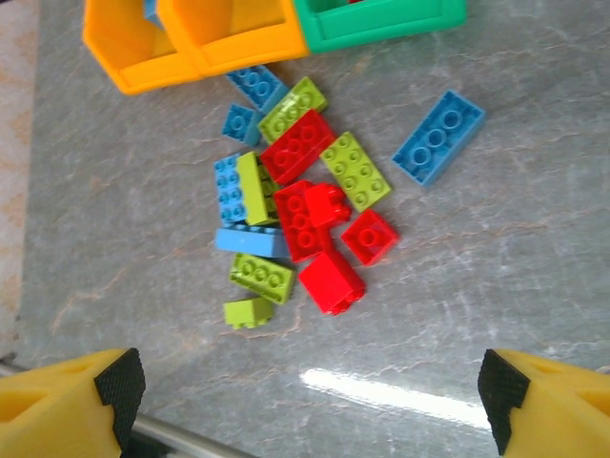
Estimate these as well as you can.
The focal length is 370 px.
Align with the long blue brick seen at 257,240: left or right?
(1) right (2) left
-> (2)
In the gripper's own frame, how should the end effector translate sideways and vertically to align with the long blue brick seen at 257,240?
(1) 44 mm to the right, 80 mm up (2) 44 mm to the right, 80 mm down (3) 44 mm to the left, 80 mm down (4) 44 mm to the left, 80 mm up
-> (3)
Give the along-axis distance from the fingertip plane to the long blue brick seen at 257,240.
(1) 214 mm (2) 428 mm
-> (1)
